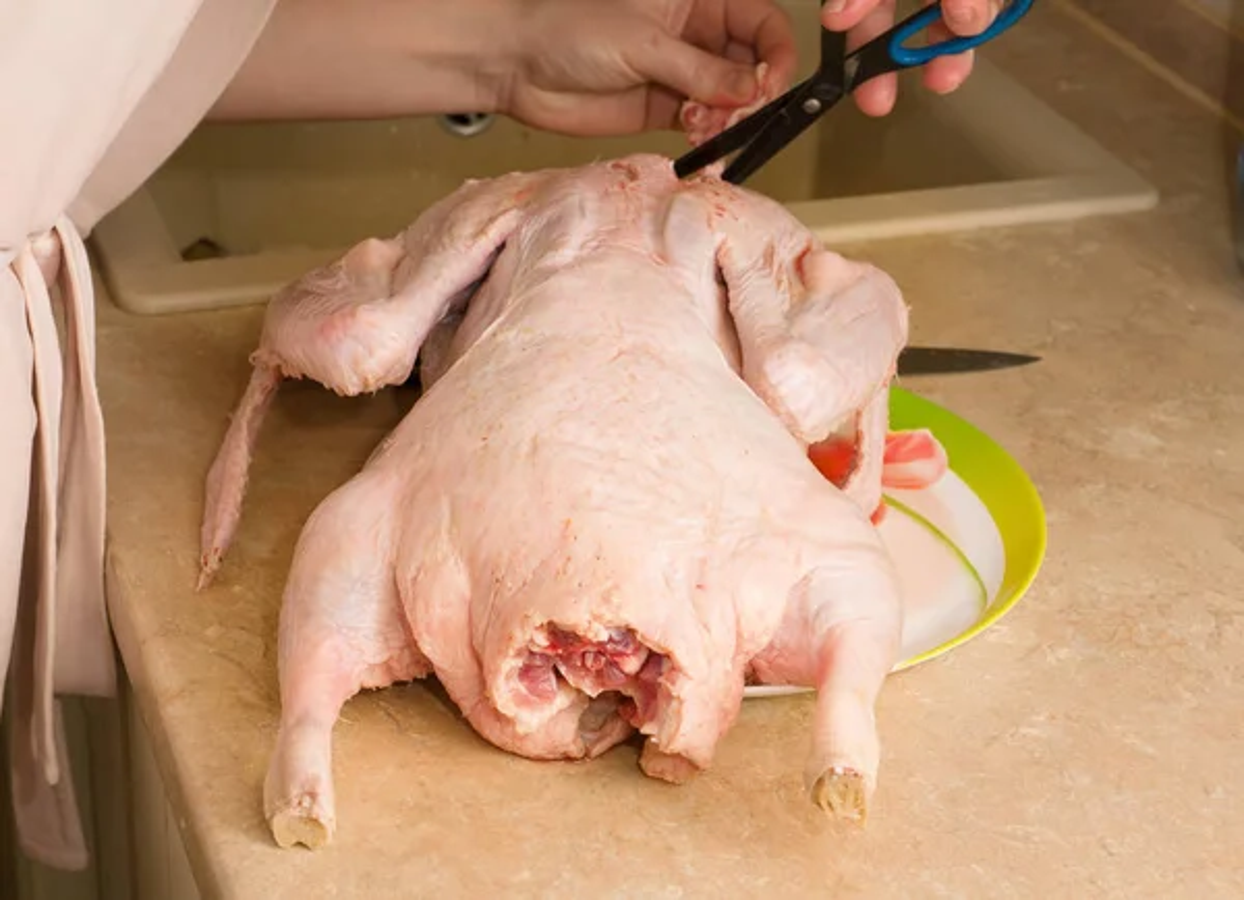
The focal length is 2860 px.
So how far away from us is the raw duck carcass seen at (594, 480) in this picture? 118.9cm.
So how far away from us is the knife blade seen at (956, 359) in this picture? 150.5cm.
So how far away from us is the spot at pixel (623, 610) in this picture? 115.8cm.
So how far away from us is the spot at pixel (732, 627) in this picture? 118.7cm.
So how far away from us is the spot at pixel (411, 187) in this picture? 195.8cm.
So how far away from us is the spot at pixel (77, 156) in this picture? 119.8cm.
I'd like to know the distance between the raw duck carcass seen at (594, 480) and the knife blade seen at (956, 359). 37.3cm.
